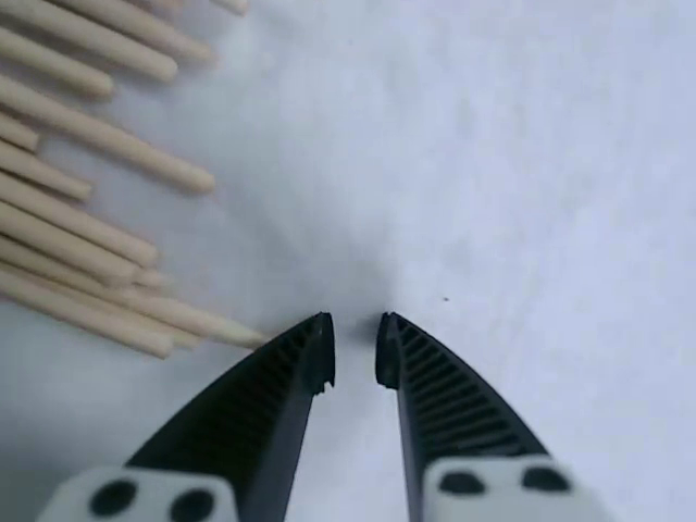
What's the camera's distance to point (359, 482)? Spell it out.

Sixteen centimetres.

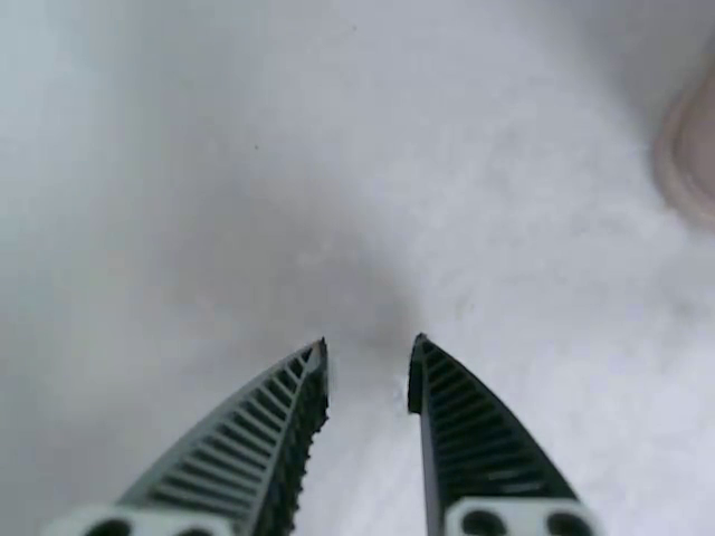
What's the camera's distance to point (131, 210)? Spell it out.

Fourteen centimetres.

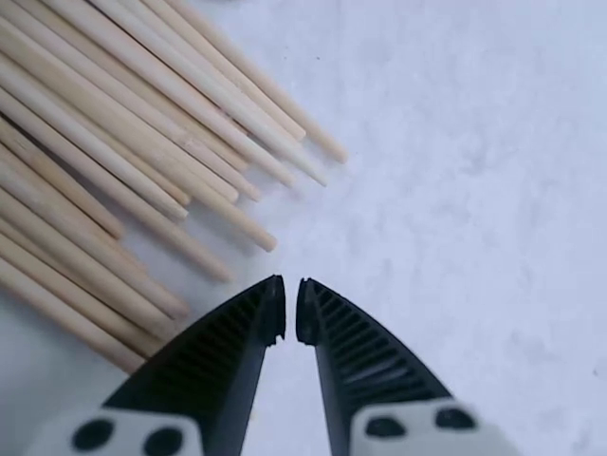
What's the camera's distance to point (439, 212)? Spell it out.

Eighteen centimetres.

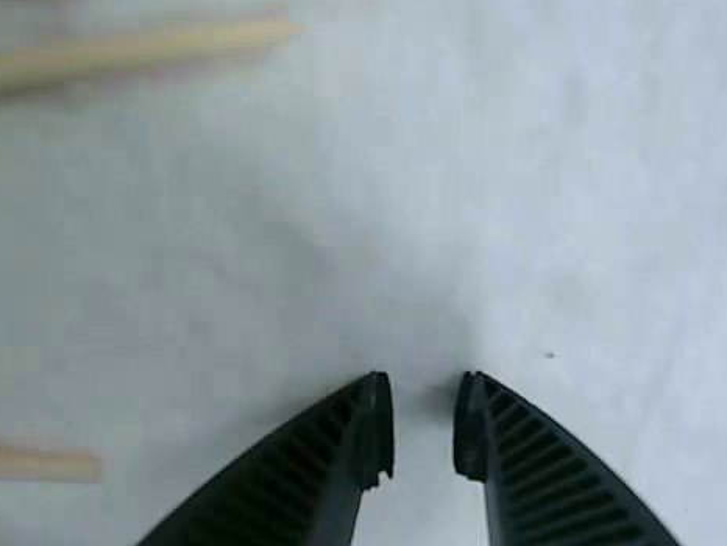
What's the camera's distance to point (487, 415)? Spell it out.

Twelve centimetres.

